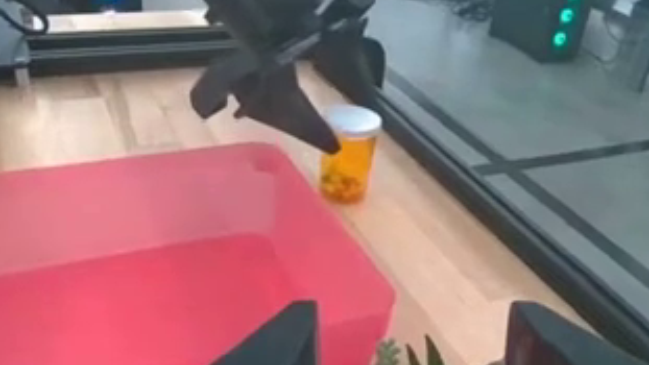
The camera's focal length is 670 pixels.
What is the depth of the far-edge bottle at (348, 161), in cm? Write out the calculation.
Real size ≈ 7.9 cm
Edge pixels: (343, 203), (356, 106)
Apparent size = √((356 - 343)² + (203 - 106)²) = 98 px
Distance from the camera = focal length × real size / apparent size = 670 × 7.9 / 98 = 54.0 cm
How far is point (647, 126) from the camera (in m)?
3.23
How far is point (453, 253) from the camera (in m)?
0.50
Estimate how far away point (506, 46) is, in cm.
394.7
